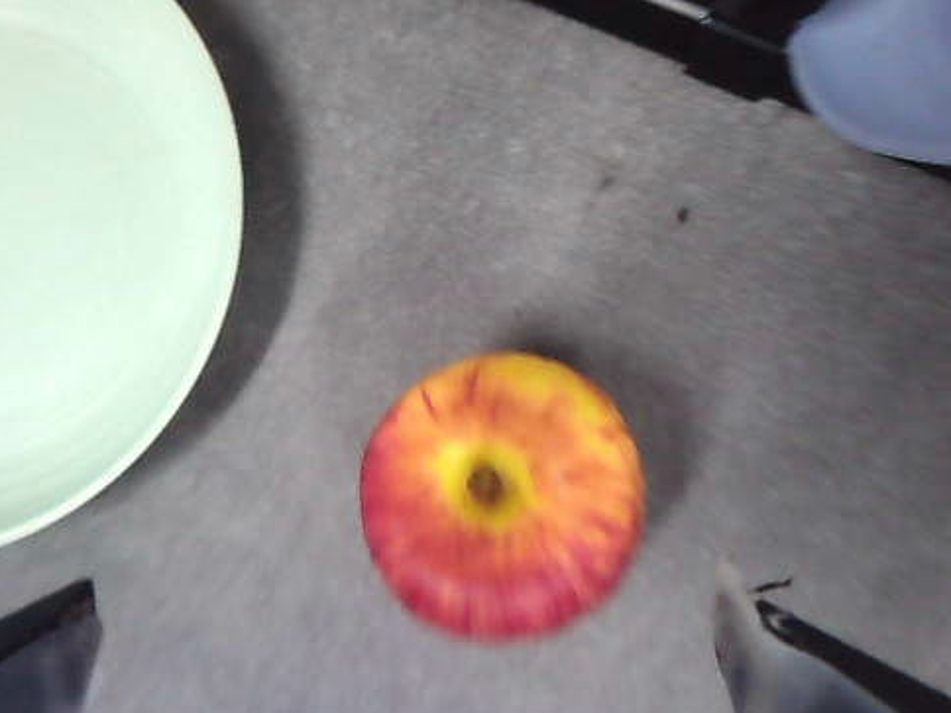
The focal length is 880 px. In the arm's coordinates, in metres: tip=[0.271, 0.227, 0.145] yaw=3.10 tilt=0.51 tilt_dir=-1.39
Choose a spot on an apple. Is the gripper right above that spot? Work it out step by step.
Apple: at (503, 490)
Where the gripper would land: (449, 585)
Gap right in the image ≈ 0.012 m
Gap up in the image ≈ 0.023 m
Image right, in the arm's axes = (cos(yaw), sin(yaw)) = (cos(3.10), sin(3.10)) = (-0.999, 0.042)
Image up, in the arm's axes = (-sin(yaw), cos(yaw)) = (-0.042, -0.999)
Move = gap right * image right + gap up * image up = 0.012 * (-0.999, 0.042) + 0.023 * (-0.042, -0.999) = (-0.013, -0.022) m
New position = tip + move = (0.271, 0.227) + (-0.013, -0.022) = (0.258, 0.205) m
Length of the move = sqrt((-0.013)^2 + (-0.022)^2) = 0.026 m
Lined up (within 0.02 m)? 0.026 >= 0.02, so no
